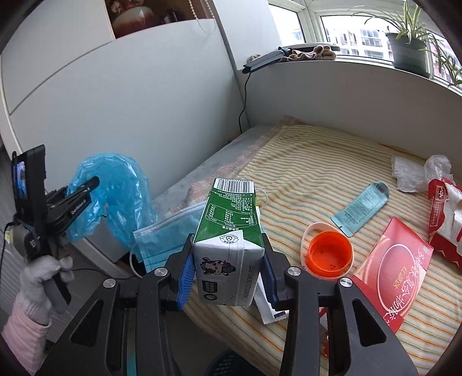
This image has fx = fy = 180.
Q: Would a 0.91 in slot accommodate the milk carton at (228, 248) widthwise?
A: nope
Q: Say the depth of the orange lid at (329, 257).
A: roughly 14.6 cm
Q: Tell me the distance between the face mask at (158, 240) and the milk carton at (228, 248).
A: roughly 17.3 cm
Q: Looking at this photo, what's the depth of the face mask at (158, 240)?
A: roughly 22.8 cm
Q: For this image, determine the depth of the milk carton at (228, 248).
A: roughly 9.0 cm
